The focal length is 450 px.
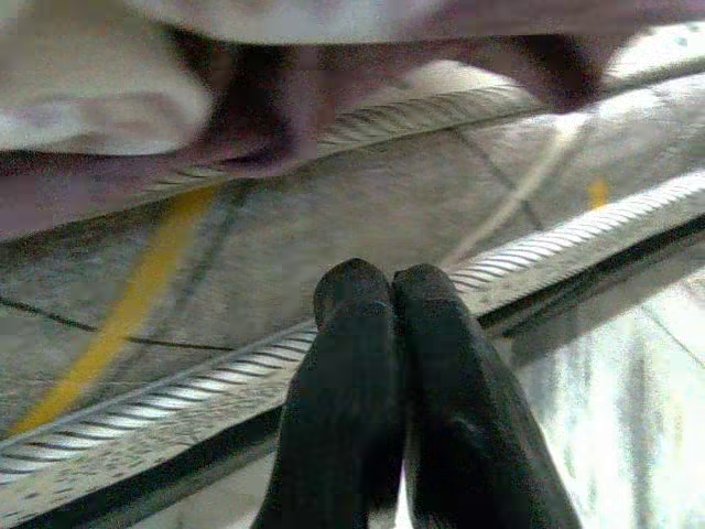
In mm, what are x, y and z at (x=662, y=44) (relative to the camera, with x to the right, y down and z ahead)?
(131, -91, 191)

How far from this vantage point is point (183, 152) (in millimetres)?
94

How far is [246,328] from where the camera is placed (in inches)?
5.50

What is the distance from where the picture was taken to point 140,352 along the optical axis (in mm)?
125

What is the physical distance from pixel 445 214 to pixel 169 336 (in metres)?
0.10

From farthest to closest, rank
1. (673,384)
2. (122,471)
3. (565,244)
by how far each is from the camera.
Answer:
1. (673,384)
2. (565,244)
3. (122,471)

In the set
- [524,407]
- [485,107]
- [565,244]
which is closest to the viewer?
[524,407]

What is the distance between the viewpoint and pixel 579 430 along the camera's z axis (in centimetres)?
61.0

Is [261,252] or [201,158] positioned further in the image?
[261,252]

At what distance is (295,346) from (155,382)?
46 mm

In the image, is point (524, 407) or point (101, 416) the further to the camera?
point (101, 416)

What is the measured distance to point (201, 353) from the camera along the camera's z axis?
0.14 m

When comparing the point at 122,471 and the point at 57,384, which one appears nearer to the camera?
the point at 57,384

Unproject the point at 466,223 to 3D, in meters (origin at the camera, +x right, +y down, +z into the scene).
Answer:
(0.042, -0.014, 0.165)

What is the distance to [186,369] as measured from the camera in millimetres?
138

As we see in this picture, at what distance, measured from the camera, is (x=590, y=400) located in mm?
633

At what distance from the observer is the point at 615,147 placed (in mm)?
186

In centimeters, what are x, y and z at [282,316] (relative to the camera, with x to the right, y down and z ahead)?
(-2.2, 1.8, 14.6)

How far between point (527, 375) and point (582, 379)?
0.09 m

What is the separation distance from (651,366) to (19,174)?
0.80 m

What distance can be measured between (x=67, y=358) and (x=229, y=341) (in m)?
0.04

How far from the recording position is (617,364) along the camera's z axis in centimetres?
66.7

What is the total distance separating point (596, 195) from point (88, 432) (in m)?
0.21
